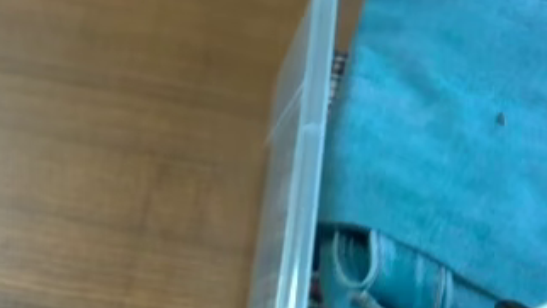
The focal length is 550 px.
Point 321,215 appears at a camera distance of 0.27 metres.
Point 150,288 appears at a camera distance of 0.33 metres.
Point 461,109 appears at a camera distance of 0.31 metres.
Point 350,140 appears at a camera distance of 0.29 metres.
